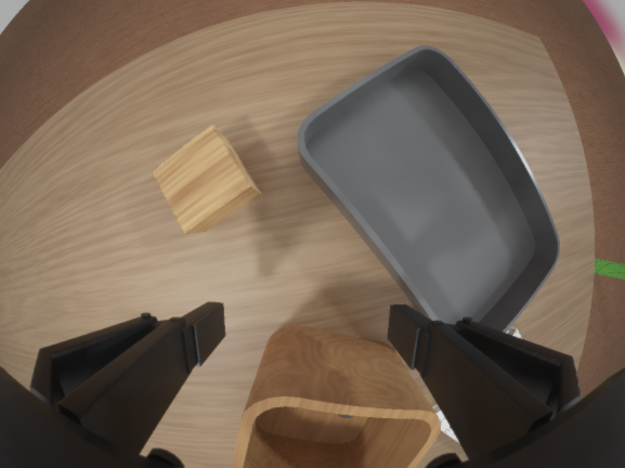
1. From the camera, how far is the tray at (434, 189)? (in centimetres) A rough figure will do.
17 cm
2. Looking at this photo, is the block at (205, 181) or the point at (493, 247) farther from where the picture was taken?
the point at (493, 247)
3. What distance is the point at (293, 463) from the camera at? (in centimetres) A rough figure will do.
15 cm
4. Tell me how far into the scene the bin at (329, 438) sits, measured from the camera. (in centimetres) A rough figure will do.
18 cm
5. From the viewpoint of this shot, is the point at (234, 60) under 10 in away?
yes
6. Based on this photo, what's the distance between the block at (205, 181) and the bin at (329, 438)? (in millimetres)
237 mm
